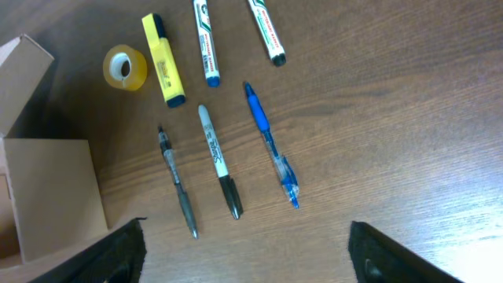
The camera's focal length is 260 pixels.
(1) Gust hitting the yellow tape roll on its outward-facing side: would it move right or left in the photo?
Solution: Right.
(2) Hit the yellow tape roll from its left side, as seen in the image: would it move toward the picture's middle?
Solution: Yes.
